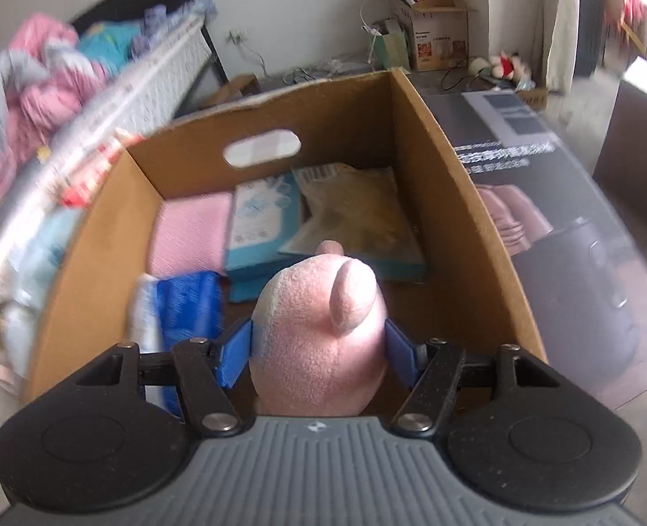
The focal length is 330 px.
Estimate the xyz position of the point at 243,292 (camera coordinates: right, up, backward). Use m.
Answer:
(-0.069, -0.025, -0.282)

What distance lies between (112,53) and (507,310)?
1578 mm

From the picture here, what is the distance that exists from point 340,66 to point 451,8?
0.670m

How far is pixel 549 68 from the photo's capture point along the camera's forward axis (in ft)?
3.193

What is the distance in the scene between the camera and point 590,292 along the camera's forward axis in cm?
25.0

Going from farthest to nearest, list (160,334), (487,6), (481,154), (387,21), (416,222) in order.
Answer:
1. (387,21)
2. (487,6)
3. (481,154)
4. (416,222)
5. (160,334)

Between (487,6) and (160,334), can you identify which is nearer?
(160,334)

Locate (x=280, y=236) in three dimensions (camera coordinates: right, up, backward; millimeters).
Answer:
(-37, 23, -284)

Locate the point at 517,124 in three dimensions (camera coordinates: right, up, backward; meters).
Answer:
(0.305, 0.212, -0.421)

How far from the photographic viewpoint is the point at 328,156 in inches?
12.44

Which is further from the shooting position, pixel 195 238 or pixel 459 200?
pixel 195 238

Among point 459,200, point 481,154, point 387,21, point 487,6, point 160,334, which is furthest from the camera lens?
point 387,21

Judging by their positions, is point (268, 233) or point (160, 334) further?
point (268, 233)

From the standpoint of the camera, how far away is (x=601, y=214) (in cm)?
29.5

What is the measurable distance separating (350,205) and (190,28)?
4.921 ft

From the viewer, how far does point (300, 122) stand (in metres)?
0.285

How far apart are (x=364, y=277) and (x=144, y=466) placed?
89mm

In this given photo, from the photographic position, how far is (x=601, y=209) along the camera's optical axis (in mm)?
300

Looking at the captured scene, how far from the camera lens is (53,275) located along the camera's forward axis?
0.214 metres

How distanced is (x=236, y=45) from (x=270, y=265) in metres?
1.824

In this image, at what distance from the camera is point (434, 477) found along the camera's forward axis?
0.146 ft

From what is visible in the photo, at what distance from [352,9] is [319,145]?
164.6cm

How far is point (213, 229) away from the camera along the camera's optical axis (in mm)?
308
